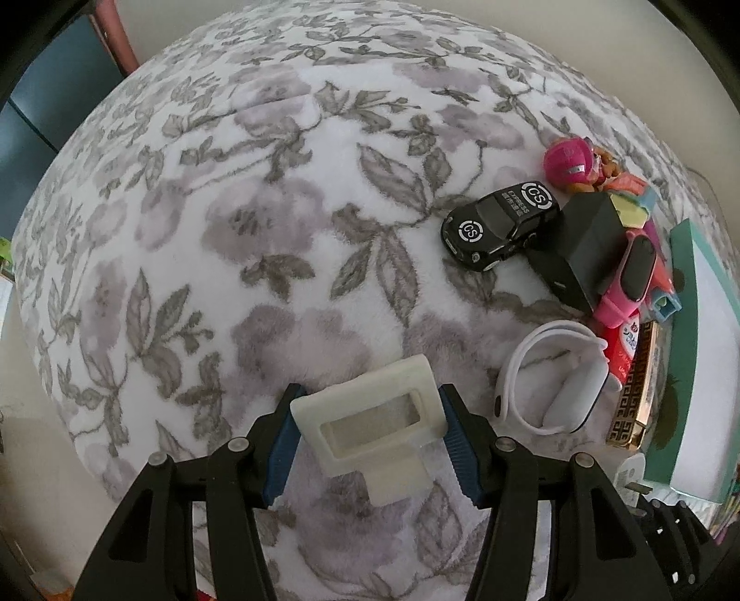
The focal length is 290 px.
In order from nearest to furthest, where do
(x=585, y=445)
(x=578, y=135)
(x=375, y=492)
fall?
(x=375, y=492), (x=585, y=445), (x=578, y=135)

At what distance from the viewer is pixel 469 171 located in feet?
0.489

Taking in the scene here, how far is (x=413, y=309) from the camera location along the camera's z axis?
13.0 centimetres

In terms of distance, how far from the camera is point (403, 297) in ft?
0.432

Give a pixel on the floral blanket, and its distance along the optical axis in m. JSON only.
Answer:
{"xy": [231, 208], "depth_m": 0.143}

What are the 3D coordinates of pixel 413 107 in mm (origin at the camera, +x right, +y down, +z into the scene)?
(32, -151, 161)

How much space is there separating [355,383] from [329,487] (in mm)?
61

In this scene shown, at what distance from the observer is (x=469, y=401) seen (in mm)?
122

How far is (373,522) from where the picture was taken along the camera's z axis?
109mm

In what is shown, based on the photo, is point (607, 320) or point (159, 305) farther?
point (159, 305)

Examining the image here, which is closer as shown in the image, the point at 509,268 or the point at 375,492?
the point at 375,492

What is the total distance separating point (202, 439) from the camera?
0.116 m

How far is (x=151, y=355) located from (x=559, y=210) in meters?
0.236

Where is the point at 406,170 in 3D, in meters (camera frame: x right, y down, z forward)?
(0.022, -0.085, 0.148)

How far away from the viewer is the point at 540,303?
132mm

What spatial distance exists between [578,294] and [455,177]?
95mm

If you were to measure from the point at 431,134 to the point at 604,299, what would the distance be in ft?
0.470

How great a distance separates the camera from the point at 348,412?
0.293 ft
